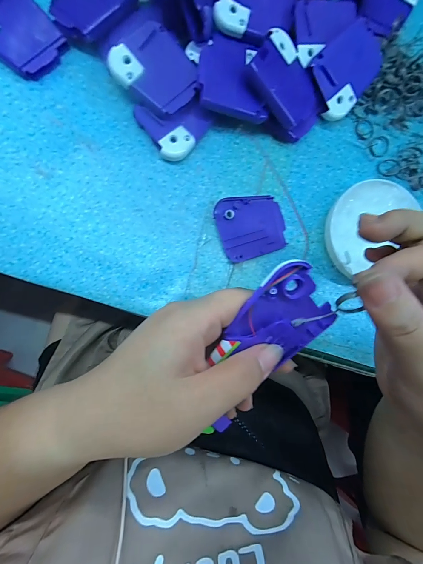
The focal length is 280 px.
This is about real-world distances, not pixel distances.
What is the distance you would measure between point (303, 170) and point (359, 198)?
0.181 ft

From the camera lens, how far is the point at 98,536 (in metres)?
0.165

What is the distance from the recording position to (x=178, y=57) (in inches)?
8.34

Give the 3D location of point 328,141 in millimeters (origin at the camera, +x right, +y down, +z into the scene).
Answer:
(109, -131, 258)

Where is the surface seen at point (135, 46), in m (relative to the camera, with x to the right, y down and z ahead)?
(-0.056, -0.176, 0.208)

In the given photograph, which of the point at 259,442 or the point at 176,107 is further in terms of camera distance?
the point at 259,442

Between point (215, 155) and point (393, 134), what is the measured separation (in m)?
0.175

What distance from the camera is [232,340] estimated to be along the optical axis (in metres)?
0.156

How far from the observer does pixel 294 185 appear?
25.2cm

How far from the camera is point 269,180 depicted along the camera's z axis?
0.247 meters

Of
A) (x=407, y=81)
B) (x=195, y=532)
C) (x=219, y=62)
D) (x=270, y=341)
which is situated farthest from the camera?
(x=407, y=81)

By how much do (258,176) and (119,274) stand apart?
146 mm

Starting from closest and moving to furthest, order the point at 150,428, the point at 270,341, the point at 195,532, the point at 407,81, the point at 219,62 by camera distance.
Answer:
1. the point at 150,428
2. the point at 270,341
3. the point at 195,532
4. the point at 219,62
5. the point at 407,81

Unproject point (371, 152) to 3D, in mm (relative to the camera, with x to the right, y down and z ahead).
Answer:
(151, -122, 262)

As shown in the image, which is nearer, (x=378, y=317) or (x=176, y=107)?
(x=378, y=317)

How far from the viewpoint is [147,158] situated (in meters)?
0.232

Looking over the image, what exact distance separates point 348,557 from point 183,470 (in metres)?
0.128

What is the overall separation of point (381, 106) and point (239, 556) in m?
0.371

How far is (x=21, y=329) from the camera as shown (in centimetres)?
89.7

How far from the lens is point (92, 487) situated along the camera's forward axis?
0.624 feet

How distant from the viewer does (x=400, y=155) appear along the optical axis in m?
0.263

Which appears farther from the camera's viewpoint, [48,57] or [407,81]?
[407,81]

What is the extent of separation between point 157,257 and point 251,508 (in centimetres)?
19.9
